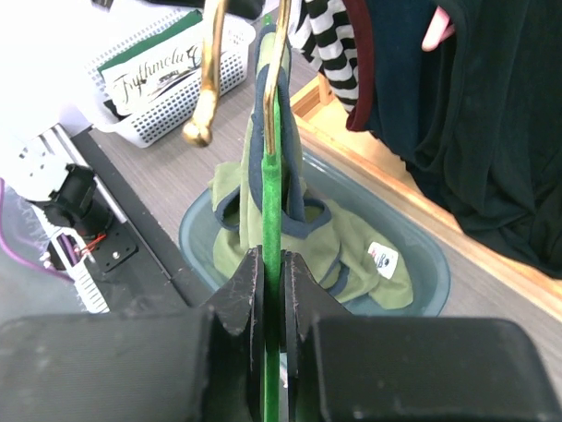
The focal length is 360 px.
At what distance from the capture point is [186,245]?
52.2 cm

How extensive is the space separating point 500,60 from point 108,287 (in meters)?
0.601

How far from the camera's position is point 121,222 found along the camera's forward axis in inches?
25.58

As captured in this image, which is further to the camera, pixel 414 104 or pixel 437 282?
pixel 437 282

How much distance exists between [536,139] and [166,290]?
0.555m

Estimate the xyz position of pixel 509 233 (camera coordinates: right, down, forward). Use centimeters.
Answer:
(30.2, 2.9, 46.9)

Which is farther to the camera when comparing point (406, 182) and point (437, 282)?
point (406, 182)

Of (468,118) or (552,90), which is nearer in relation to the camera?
(468,118)

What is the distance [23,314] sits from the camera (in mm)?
592

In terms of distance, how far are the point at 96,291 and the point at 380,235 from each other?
0.463 meters

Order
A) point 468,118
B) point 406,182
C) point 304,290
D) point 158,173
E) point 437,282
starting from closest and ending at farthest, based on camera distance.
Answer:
point 304,290 → point 468,118 → point 437,282 → point 406,182 → point 158,173

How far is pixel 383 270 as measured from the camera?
49.9cm

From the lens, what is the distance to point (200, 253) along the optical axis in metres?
0.547

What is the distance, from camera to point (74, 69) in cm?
75.1

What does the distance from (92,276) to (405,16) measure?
1.929ft

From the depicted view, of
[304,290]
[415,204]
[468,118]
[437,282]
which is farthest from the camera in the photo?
[415,204]

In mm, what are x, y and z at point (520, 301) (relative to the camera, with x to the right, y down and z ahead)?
(331, 125, 488)

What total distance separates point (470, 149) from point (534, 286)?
0.244 meters

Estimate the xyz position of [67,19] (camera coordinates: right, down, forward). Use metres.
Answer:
(-0.412, -0.370, 0.699)

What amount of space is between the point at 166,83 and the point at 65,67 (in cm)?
22.9

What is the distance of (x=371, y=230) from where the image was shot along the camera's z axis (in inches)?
20.63

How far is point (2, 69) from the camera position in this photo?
68.4cm

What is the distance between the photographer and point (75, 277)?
24.06 inches
